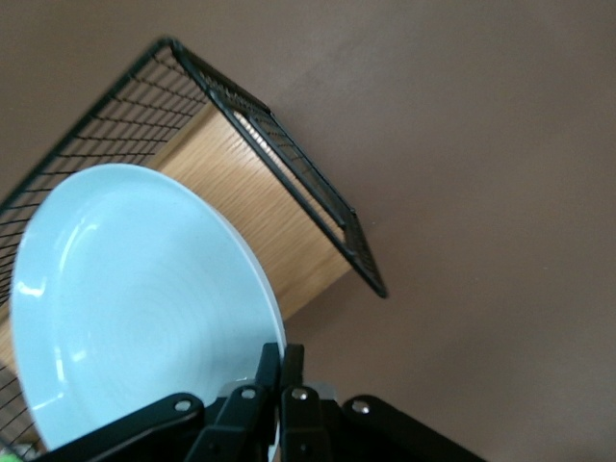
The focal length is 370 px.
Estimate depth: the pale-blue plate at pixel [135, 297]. about 7.6 in
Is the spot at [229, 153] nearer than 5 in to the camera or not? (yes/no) no
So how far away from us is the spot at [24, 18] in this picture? about 15.6 in
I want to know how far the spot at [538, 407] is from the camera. about 18.4 in
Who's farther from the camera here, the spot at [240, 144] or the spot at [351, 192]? the spot at [351, 192]
